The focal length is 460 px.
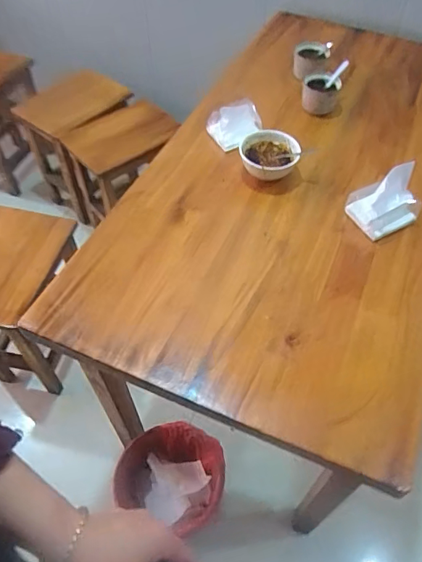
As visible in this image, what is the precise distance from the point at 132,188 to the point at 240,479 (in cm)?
86.5

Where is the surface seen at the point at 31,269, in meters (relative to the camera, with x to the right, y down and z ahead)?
(-0.446, -0.030, 1.182)

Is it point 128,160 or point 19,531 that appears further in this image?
point 128,160

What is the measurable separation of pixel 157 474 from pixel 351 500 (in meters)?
0.669

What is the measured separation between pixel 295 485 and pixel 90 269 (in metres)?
0.875

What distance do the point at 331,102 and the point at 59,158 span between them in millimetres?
1010

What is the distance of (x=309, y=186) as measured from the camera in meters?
0.896

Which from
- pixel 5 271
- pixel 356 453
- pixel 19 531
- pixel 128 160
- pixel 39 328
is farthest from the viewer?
pixel 128 160

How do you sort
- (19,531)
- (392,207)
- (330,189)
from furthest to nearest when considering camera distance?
(330,189) → (392,207) → (19,531)

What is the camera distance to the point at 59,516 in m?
0.379

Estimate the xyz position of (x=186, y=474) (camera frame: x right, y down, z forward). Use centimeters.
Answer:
(-5.6, 44.3, 108.7)

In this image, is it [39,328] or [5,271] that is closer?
[39,328]

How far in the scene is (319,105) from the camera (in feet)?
3.306

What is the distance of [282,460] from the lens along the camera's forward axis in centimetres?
129.6

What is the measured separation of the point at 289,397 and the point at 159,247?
337 millimetres

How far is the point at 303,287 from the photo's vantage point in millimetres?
756

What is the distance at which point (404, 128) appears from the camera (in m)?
1.005

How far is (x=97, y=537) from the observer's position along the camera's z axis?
0.389 metres

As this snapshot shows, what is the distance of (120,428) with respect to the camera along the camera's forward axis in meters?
1.079

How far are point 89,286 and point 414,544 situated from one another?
3.826 ft

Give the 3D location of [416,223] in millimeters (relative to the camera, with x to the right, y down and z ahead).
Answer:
(379, -106, 830)

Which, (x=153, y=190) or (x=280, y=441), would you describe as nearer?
(x=280, y=441)

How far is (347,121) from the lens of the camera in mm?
999
